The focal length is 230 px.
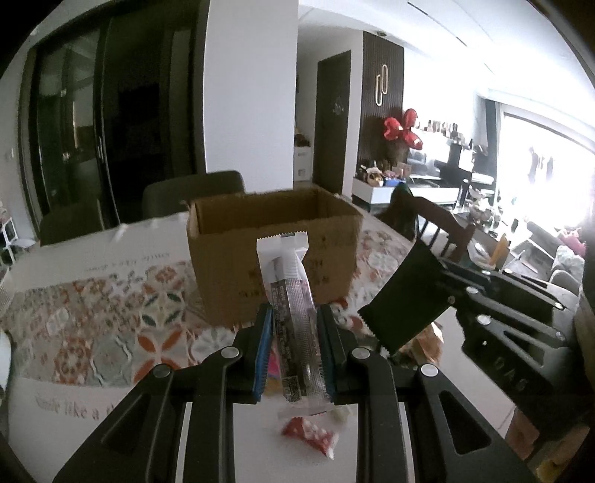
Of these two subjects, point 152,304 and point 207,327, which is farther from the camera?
point 152,304

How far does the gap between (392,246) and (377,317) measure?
0.389 m

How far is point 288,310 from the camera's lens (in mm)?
114

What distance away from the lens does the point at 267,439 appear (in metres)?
0.183

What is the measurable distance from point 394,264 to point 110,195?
1.734 metres

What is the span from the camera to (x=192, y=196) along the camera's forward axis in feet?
2.315

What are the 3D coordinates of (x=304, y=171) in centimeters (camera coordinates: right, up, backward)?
(15.5, 134.4, -361.4)

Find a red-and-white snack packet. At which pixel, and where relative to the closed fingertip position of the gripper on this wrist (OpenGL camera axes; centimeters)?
(311,437), offset (1.7, -15.2, -4.4)

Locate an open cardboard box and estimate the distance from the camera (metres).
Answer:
(232, 266), 0.266 metres

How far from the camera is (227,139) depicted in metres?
1.260

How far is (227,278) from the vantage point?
273 millimetres

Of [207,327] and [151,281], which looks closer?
[207,327]

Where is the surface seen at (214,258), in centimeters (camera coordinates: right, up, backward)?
(-9.2, -0.7, -25.3)

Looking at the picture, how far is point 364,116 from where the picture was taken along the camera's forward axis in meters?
2.244

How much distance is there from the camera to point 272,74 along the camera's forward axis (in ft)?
3.685

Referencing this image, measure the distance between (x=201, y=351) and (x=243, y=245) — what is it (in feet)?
0.536

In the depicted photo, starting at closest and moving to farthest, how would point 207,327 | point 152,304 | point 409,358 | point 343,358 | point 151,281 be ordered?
point 343,358 < point 409,358 < point 207,327 < point 152,304 < point 151,281

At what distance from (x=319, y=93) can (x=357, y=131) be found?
1.251 meters

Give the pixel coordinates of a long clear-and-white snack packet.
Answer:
(288, 294)

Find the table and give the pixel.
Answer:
(112, 372)

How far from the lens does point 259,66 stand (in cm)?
106.4
